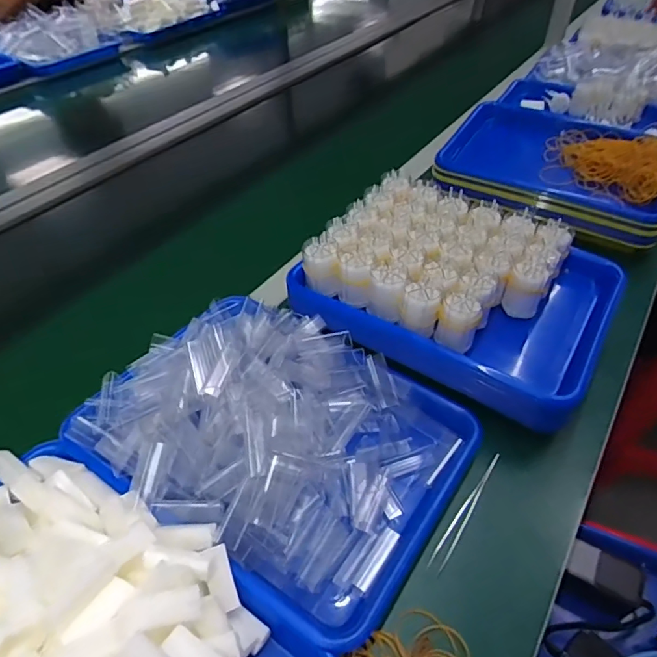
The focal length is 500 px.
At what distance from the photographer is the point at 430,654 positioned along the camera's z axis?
0.354 metres

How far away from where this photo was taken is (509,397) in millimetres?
471

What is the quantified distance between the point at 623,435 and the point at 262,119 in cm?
170.4

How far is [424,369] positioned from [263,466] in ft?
0.669

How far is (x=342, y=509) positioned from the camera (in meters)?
0.413

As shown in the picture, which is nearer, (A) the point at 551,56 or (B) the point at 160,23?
(A) the point at 551,56

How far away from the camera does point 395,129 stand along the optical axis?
1.335 metres

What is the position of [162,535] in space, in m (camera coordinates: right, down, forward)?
(-0.125, 0.156, 0.375)

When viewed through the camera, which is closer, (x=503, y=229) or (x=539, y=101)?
(x=503, y=229)

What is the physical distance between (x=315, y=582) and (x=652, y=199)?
70.9cm

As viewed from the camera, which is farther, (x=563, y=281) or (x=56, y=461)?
(x=563, y=281)

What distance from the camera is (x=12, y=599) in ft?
1.038

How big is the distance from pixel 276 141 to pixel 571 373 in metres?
1.903

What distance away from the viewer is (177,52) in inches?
58.87

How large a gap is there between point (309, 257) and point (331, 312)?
6.5 cm

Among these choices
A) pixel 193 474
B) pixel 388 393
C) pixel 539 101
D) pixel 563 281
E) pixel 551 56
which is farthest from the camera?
pixel 551 56

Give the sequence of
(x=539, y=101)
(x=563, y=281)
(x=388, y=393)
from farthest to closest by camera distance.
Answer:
(x=539, y=101)
(x=563, y=281)
(x=388, y=393)

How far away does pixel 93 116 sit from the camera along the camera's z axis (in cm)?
206.3

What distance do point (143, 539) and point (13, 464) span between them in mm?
164

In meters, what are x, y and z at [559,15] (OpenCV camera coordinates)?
(0.677, -0.911, 1.454)

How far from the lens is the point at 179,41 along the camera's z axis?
4.801 feet

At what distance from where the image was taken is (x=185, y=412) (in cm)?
43.5

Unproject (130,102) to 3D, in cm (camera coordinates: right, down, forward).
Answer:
(-77.4, -88.8, 203.6)
